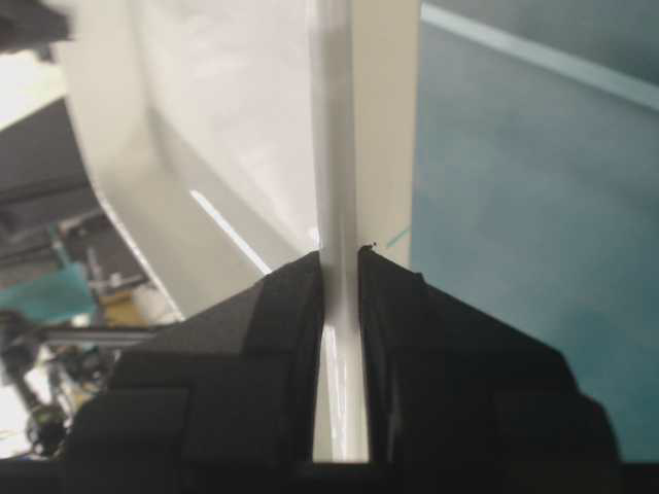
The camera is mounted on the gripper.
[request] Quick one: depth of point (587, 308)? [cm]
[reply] Its depth is about 46.9 cm.
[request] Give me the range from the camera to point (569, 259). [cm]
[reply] Around 47.0 cm.
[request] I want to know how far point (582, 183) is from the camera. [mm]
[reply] Approximately 441 mm.
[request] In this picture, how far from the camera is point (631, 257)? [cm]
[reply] That's 42.3 cm.
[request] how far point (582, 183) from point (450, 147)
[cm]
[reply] Roughly 13.4 cm.
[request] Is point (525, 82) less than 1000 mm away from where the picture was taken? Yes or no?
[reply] Yes.
